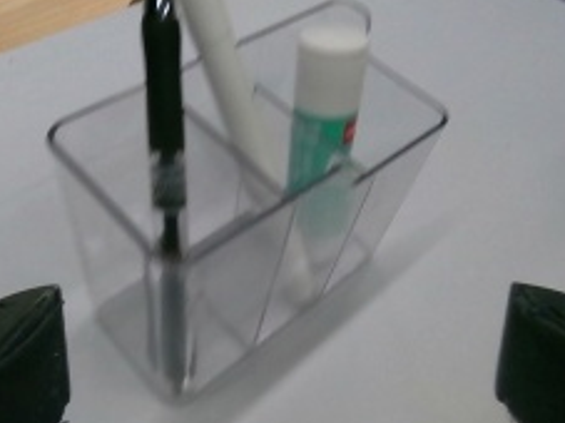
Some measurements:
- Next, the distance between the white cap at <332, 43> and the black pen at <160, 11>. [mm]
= 80
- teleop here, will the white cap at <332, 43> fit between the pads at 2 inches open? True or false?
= true
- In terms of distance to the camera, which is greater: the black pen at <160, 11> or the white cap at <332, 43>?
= white cap
